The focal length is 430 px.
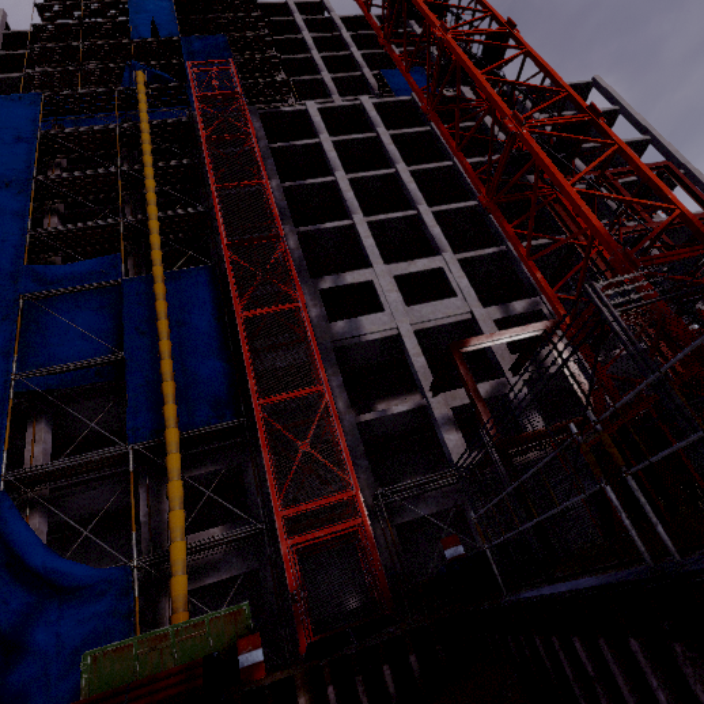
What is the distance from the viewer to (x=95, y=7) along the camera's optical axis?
43710 millimetres

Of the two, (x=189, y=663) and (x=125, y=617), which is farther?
(x=125, y=617)

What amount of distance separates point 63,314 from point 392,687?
19.1m

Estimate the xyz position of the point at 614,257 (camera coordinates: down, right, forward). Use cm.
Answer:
(-193, 543, 875)

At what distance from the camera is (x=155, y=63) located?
37.8 metres

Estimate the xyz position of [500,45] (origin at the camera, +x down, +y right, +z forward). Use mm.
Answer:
(-9454, 4651, 13618)

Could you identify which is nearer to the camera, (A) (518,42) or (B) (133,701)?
(B) (133,701)

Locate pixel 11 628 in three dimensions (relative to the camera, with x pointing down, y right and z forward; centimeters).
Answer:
(790, -964, 1259)

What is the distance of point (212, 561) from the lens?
1543 centimetres

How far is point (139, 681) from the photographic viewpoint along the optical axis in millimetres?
7484

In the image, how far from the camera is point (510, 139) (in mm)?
11570

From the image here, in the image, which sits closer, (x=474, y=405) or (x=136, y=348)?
(x=474, y=405)

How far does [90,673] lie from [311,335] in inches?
458

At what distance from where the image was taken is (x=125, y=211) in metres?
24.8

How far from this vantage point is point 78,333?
61.6 ft

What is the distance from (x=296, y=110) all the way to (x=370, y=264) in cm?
1534

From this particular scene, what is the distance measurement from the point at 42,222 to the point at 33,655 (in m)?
21.4

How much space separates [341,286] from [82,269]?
11687 millimetres

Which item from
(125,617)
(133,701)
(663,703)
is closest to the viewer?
(663,703)

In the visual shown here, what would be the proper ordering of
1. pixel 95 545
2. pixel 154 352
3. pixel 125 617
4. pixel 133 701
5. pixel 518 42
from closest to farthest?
pixel 133 701, pixel 125 617, pixel 518 42, pixel 154 352, pixel 95 545

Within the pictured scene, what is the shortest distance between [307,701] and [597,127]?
14528 millimetres

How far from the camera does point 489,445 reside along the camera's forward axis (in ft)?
25.3

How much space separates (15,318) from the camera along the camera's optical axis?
1850 cm
